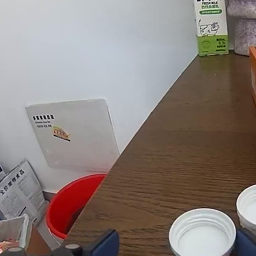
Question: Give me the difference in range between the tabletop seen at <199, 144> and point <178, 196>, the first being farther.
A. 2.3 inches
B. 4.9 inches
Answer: A

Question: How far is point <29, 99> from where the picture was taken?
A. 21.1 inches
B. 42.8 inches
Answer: B

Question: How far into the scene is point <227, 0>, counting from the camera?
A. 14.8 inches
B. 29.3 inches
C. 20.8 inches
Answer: C

